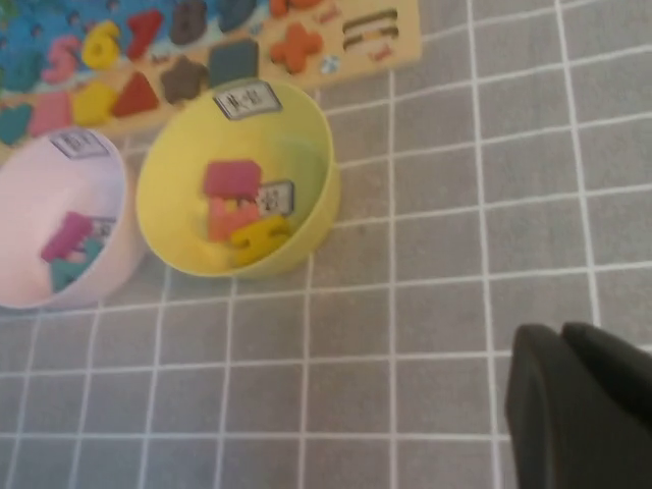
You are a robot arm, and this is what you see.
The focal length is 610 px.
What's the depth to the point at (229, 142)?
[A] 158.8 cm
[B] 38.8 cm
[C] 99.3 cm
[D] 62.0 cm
B
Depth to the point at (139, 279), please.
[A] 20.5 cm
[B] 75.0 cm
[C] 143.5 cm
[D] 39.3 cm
D
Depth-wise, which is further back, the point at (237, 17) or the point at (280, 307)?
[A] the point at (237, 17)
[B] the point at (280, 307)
A
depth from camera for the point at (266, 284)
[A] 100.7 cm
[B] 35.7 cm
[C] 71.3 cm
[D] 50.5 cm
B
